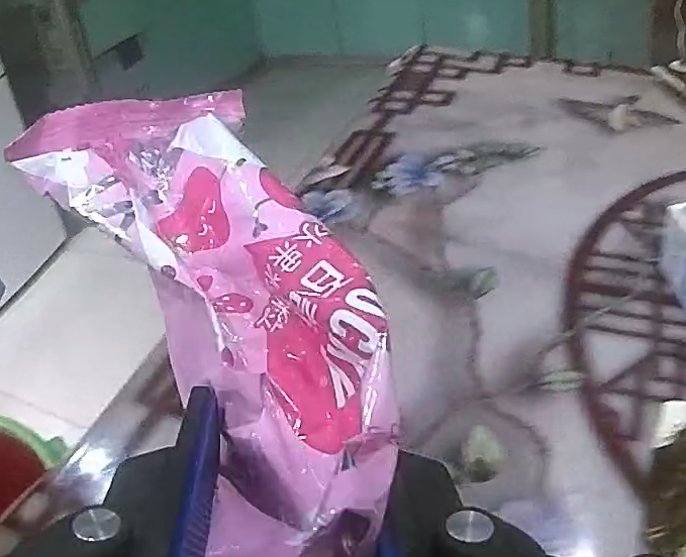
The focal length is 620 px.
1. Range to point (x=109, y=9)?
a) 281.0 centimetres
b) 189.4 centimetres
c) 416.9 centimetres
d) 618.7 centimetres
b
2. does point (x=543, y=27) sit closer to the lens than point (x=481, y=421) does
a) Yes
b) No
b
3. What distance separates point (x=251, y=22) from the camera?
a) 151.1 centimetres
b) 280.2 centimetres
b
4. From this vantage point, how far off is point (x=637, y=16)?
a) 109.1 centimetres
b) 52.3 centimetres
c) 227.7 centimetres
a
